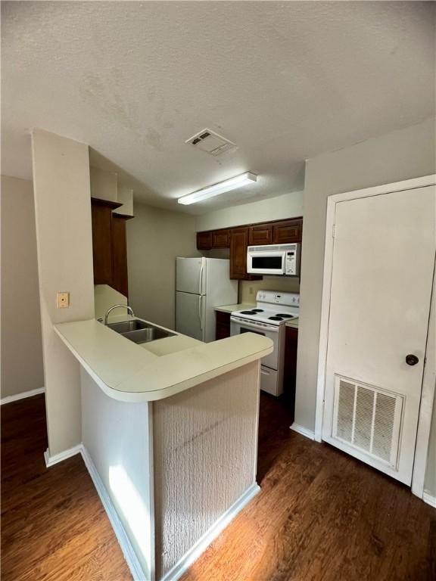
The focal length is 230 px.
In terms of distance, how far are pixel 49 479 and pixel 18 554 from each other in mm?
495

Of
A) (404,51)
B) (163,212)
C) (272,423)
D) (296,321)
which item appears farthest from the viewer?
(163,212)

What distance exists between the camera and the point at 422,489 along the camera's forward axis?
61.8 inches

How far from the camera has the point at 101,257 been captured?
7.42ft

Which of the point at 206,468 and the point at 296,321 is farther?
the point at 296,321

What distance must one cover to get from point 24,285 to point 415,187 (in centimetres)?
373

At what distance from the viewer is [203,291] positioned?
3559 mm

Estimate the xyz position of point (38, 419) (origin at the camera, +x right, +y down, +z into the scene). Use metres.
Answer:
(-1.81, 1.30, 2.34)

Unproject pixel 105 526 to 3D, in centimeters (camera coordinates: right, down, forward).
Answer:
(-67, 140, 138)

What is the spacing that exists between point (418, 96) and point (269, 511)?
258 centimetres

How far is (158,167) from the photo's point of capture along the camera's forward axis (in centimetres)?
219

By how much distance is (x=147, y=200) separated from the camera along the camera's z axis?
130 inches

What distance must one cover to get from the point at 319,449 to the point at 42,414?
2723 millimetres

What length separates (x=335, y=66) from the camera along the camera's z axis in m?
1.08

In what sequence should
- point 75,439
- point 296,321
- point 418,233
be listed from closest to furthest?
point 418,233 < point 75,439 < point 296,321

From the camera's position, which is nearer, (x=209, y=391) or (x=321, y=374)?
(x=209, y=391)

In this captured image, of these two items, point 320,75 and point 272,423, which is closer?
point 320,75

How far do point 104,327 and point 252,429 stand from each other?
125 centimetres

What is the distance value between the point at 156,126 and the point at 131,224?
2125 mm

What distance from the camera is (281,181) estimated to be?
2.54 metres

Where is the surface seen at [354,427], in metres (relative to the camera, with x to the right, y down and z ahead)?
(1.10, 1.10, 1.87)

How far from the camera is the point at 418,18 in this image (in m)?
0.88

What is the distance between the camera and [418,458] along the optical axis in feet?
5.17
